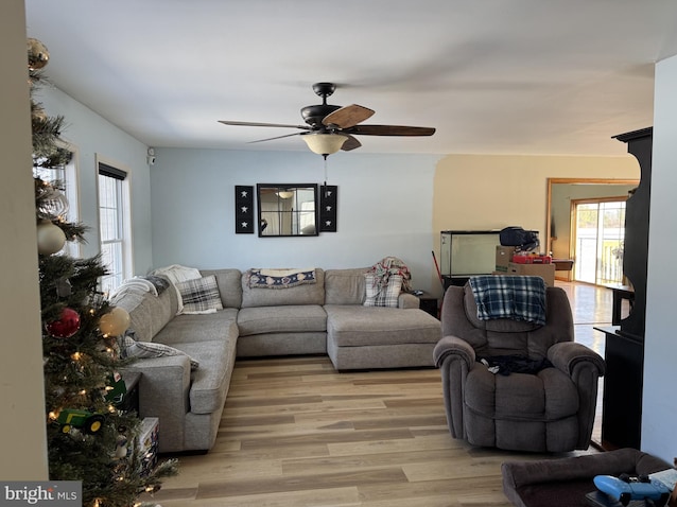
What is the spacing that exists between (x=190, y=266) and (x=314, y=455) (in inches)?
134

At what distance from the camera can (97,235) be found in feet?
11.4

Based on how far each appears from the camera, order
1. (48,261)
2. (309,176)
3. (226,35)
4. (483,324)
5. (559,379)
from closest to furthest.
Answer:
(48,261)
(226,35)
(559,379)
(483,324)
(309,176)

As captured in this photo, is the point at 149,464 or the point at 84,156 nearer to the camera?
the point at 149,464

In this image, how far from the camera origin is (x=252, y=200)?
5566mm

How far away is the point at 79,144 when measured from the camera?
3.18m

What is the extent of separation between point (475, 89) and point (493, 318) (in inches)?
61.9

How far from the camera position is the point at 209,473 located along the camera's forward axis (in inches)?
100

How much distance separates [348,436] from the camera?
9.73 ft

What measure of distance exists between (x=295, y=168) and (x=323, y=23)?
3.67m

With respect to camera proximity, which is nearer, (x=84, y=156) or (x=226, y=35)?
(x=226, y=35)

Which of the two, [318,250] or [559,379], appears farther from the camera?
[318,250]

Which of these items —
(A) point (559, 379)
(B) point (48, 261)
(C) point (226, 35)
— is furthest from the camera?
(A) point (559, 379)

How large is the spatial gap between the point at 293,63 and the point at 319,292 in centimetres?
323

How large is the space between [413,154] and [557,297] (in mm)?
3173

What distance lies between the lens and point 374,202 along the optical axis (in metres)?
5.82

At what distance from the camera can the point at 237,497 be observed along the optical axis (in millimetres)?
2310

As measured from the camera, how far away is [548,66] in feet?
8.35

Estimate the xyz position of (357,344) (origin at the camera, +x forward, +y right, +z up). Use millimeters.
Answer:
(4211, 175, -857)

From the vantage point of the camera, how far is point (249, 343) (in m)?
4.58

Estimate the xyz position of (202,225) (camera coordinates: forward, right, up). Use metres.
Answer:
(5.49, -1.68, 0.35)

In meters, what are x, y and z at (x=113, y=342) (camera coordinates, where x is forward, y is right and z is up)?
(1.40, -0.71, -0.28)

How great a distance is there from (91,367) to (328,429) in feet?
6.84
